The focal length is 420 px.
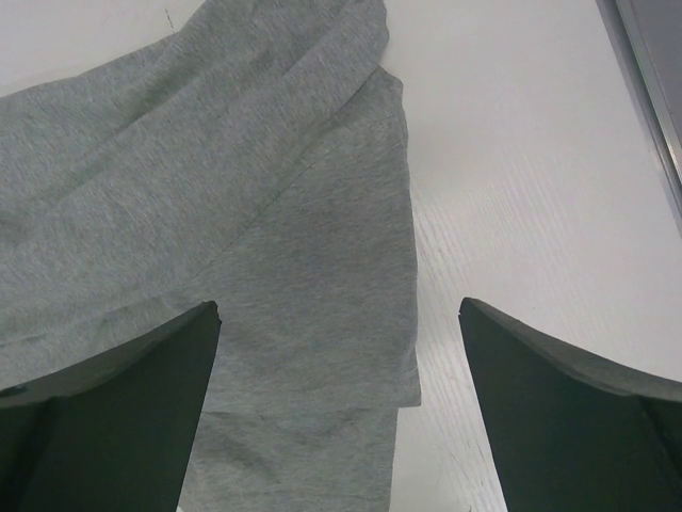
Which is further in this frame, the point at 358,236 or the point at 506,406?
the point at 358,236

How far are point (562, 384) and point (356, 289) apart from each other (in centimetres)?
21.6

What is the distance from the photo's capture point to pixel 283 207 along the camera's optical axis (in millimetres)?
295

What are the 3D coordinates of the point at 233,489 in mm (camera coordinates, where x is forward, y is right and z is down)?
(307, -81, 169)

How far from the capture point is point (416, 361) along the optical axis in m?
0.30

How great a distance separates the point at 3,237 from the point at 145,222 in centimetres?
10.8

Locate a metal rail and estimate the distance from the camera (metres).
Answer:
[656,86], 0.302 metres

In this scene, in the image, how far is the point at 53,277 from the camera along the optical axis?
0.996 ft

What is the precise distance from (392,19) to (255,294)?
21.6 cm

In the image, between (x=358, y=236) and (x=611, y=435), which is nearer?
(x=611, y=435)

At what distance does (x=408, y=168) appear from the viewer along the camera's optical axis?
291mm

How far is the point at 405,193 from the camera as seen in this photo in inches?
11.45

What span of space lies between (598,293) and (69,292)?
38.3 cm

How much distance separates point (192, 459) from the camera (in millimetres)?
307

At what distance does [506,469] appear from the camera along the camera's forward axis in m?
0.11

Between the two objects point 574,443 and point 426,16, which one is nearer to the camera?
point 574,443

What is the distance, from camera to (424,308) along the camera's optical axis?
0.30m

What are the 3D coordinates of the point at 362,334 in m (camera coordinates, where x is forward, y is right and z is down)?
(0.297, 0.015, 0.052)
